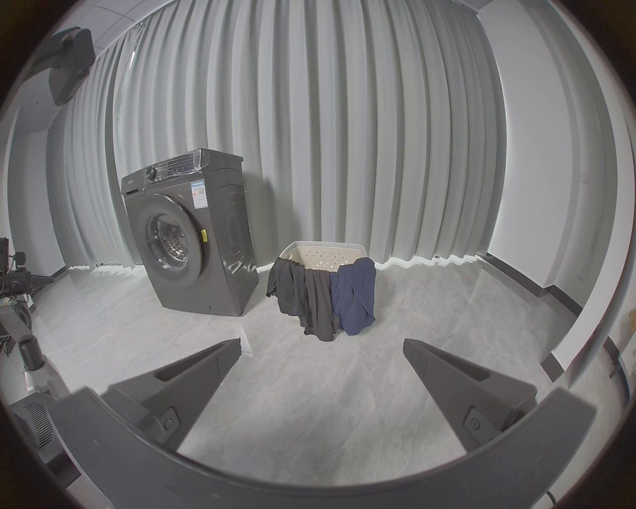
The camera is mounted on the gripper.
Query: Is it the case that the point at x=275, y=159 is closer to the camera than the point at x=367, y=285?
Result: no
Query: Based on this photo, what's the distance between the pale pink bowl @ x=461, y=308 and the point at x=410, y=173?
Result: I'd need a view that shows the pale pink bowl, and this one doesn't.
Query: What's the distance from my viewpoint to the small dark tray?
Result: No small dark tray in view, so I can't say.
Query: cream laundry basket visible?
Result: yes
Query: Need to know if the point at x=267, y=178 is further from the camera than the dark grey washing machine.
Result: yes
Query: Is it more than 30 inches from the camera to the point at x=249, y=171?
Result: yes
